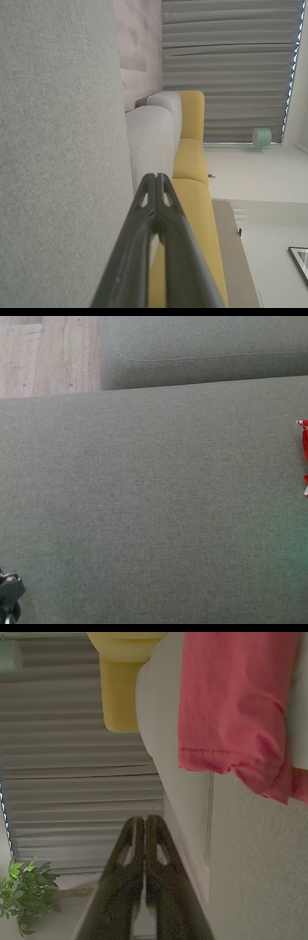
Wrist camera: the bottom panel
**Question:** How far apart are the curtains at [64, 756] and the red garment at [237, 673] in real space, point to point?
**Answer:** 375.1 cm.

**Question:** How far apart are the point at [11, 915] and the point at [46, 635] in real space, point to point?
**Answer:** 304.0 cm.

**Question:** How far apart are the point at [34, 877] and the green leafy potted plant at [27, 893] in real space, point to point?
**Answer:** 18.3 cm.

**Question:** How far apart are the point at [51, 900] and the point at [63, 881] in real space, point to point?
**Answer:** 62.2 cm.

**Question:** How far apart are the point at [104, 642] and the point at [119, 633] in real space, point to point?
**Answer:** 33.6 cm.

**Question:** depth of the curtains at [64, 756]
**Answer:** 373.9 cm.

